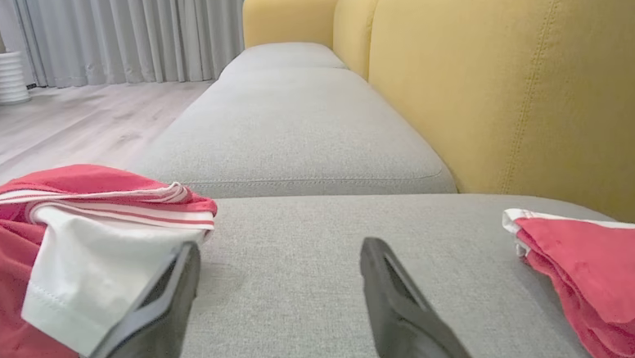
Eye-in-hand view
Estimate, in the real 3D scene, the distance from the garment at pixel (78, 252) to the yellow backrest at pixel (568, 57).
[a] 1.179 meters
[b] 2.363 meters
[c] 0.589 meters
c
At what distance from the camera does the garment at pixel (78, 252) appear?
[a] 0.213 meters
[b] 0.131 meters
a
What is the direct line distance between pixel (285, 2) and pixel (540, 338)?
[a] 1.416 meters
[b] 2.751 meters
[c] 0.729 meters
b
